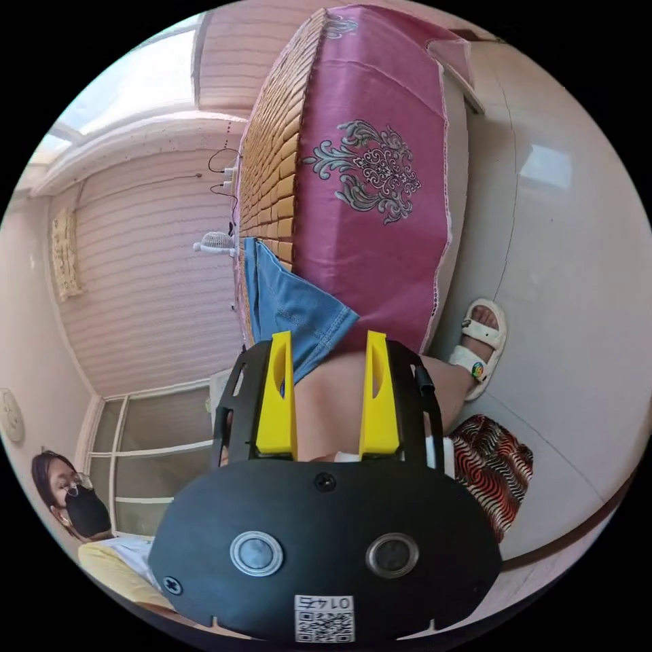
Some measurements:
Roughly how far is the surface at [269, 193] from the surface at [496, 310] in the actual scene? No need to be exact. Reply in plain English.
~602 millimetres
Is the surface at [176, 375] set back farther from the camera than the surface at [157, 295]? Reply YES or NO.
YES.
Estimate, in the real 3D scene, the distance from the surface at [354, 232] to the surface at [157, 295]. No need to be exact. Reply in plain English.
I get 2551 millimetres.
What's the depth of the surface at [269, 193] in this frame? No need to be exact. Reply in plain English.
236 millimetres, roughly.
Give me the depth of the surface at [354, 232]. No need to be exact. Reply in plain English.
Roughly 195 millimetres.
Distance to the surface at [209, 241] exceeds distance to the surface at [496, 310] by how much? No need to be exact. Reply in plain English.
About 794 millimetres further away.
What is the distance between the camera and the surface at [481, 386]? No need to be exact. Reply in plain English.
About 454 millimetres from the camera.
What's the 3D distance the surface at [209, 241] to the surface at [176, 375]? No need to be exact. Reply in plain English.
2112 millimetres
